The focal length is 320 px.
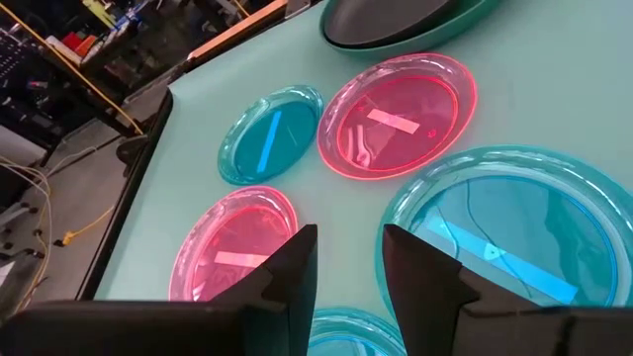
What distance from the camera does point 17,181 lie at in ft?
10.96

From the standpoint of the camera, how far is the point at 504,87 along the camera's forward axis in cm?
26.6

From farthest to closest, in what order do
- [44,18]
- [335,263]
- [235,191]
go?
[44,18] > [235,191] > [335,263]

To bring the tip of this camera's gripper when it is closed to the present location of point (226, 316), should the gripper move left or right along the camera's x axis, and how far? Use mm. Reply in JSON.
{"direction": "left", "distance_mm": 20}

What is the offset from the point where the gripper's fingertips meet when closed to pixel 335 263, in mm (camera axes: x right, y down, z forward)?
(3, 47, 147)

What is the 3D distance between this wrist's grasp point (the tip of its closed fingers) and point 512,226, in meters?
0.15

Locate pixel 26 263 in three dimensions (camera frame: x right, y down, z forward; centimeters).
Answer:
(-248.9, 69.7, 269.4)

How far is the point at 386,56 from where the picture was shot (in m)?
0.35

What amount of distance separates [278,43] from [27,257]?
342.5cm

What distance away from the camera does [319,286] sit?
25.2 centimetres

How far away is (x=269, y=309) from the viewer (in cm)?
4.8

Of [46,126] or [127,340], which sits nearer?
[127,340]

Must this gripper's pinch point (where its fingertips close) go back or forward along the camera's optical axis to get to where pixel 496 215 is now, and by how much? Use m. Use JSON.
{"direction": "forward", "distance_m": 0.105}

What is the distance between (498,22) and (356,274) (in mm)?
277

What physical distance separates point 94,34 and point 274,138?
2642 millimetres

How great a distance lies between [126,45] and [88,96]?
0.94 metres

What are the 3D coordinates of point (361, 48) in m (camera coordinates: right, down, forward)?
(0.047, -0.149, 0.358)

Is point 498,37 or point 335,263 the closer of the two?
point 335,263

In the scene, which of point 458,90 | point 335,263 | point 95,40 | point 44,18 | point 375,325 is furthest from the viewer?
point 44,18

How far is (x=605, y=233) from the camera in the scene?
0.18 metres

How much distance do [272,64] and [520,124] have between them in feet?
1.18

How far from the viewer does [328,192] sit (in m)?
0.30

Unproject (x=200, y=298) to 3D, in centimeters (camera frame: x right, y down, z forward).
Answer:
(-11.5, 11.3, 30.9)

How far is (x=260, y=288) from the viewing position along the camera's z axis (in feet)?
0.21

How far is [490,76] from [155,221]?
16.57 inches

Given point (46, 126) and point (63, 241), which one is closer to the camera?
point (63, 241)

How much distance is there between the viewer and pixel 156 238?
1.317 feet
